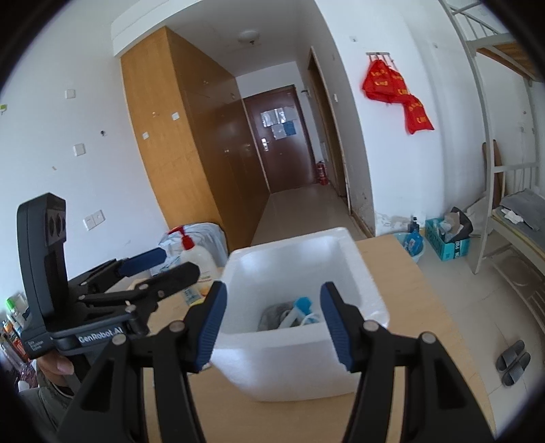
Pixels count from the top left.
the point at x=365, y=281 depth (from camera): 182 millimeters.
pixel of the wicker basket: Not visible.
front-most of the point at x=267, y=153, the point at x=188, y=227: The point at x=188, y=227.
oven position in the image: No oven in view.
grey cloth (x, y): x=272, y=315
